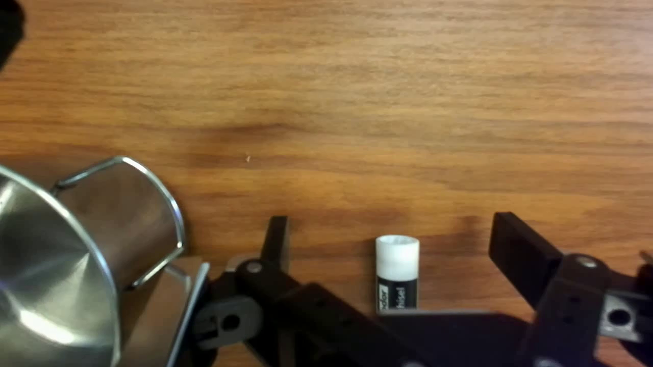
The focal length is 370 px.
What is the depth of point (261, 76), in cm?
15.5
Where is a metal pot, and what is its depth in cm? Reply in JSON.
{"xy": [92, 232], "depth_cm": 11.9}
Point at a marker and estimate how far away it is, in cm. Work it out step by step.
Location: (398, 247)
Endpoints: (376, 273), (418, 273)
Apparent size = 418 - 376 = 42 px
Real size: about 1.7 cm
Depth = focal length * real size / apparent size = 370 * 1.7 / 42 = 15.0 cm
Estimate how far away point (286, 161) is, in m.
0.16
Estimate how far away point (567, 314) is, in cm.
8.4
